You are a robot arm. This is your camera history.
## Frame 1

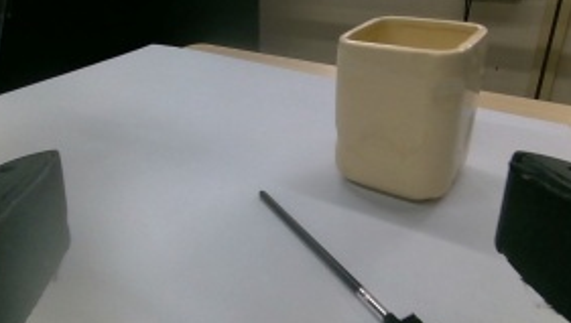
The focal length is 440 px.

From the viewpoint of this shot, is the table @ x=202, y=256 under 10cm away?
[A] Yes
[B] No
B
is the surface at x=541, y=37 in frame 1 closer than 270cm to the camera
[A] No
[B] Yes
B
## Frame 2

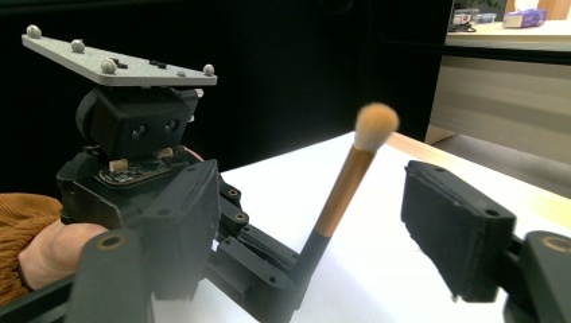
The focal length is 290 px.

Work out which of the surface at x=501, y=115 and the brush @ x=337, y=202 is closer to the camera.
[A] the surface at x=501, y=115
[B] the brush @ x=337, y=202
B
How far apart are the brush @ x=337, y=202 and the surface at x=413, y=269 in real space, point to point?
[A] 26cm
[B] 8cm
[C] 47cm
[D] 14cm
A
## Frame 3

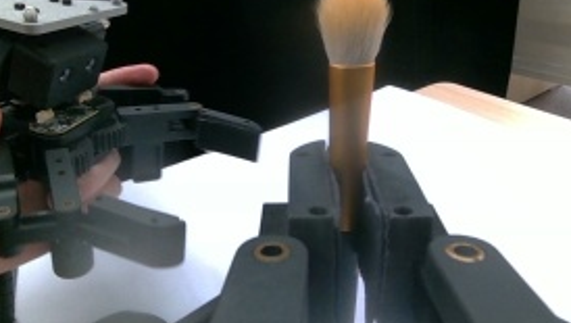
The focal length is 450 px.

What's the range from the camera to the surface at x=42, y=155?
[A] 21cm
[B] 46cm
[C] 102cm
A
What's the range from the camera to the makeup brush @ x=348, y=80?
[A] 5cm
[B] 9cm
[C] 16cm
B
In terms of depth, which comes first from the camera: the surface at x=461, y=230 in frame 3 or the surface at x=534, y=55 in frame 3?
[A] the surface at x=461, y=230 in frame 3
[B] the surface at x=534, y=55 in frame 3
A
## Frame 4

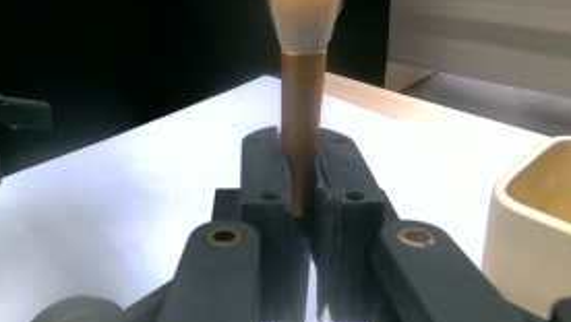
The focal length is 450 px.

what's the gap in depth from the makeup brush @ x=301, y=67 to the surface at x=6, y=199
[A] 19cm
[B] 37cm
B
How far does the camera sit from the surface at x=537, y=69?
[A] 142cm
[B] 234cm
A
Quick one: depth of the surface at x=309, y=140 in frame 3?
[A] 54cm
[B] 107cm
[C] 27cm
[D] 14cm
A
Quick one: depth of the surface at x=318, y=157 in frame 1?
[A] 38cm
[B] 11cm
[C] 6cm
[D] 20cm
A
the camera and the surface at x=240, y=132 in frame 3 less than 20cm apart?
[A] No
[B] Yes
A
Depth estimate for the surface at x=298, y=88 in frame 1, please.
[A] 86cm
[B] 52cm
B
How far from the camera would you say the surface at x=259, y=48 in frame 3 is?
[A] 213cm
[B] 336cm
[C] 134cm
C
